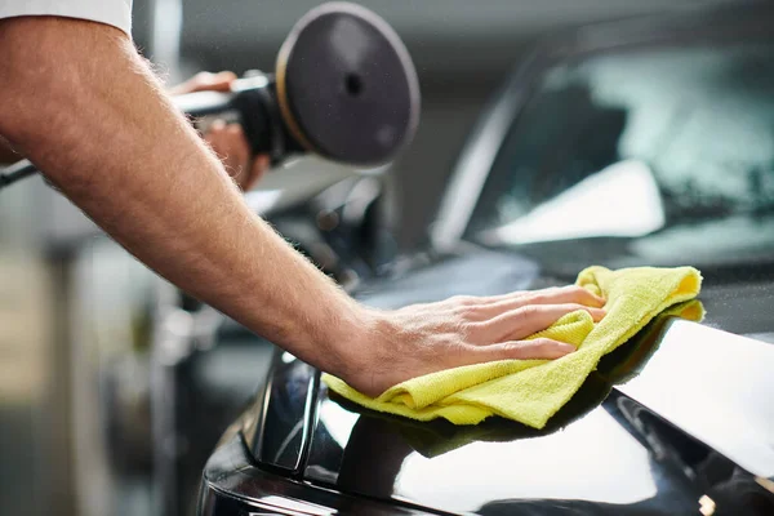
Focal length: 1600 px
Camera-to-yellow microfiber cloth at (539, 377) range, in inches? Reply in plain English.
I'd say 42.9 inches.
